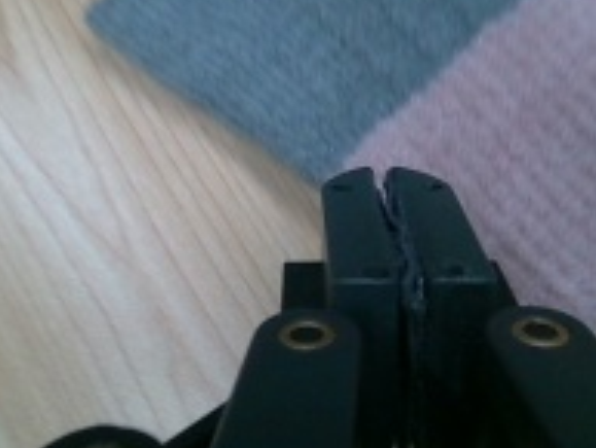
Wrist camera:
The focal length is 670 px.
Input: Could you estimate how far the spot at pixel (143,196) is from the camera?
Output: approx. 14.0 cm
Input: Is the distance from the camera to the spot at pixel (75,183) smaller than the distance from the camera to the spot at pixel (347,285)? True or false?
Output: false
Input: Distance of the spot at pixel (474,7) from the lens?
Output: approx. 12.6 cm
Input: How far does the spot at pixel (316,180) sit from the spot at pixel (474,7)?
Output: approx. 4.5 cm
